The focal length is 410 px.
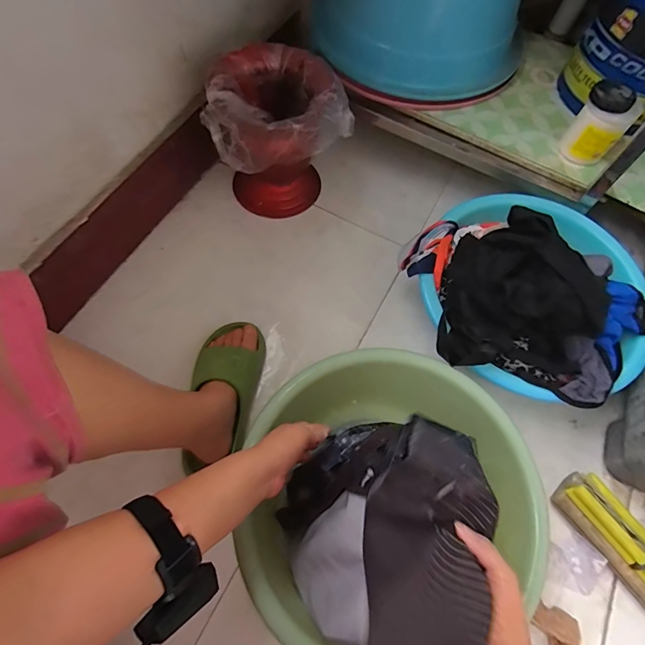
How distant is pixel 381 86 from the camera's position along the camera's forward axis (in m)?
0.844

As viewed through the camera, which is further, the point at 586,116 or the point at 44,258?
the point at 586,116

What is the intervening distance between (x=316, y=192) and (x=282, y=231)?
12.4 cm

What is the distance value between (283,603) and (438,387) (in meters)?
0.339

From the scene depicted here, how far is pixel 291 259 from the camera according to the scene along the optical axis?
81.7cm

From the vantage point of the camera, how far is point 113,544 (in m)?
0.309

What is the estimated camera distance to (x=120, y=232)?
762 millimetres

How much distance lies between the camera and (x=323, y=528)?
0.480 metres

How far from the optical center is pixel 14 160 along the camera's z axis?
1.892 ft

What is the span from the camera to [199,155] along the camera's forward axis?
0.858m

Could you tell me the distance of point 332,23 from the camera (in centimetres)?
77.6

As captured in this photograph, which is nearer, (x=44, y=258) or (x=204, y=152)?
(x=44, y=258)

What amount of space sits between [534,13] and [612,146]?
1.550 ft

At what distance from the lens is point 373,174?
0.894 m

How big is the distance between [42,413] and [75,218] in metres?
0.470

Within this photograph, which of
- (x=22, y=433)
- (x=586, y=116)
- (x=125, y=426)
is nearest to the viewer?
(x=22, y=433)

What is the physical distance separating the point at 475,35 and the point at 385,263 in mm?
451

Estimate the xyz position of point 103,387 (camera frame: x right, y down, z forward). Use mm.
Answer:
(-209, 62, 386)

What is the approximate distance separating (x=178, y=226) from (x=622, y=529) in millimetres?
903

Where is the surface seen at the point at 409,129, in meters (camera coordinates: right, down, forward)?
(0.175, -0.389, 0.817)

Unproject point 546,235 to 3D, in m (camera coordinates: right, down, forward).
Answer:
(0.312, -0.121, 0.566)

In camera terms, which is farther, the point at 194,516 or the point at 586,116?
the point at 586,116

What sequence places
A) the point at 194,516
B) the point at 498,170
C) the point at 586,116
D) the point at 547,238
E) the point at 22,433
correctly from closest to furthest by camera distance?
1. the point at 22,433
2. the point at 194,516
3. the point at 547,238
4. the point at 586,116
5. the point at 498,170
